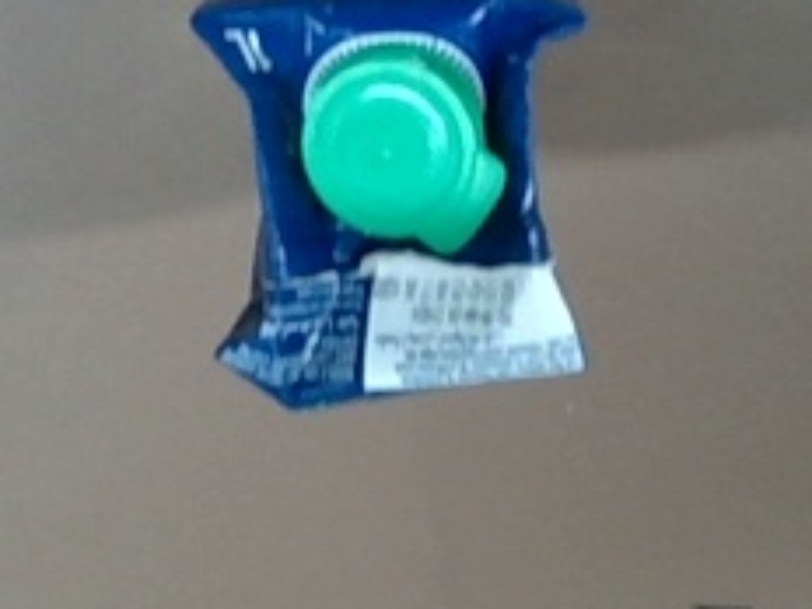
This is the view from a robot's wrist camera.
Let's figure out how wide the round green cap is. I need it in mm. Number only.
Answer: 30
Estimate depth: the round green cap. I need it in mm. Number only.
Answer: 221
